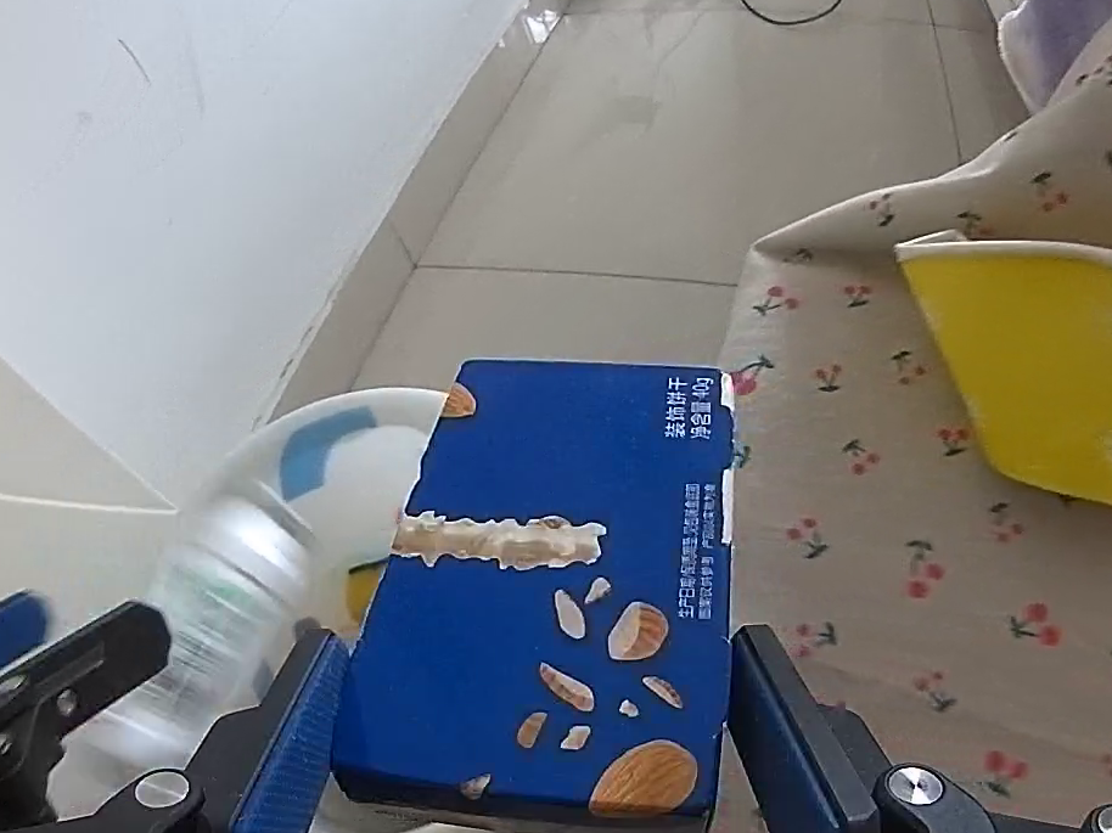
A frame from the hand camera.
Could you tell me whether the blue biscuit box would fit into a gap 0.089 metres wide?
Yes
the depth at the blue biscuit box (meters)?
Maybe 0.106 metres.
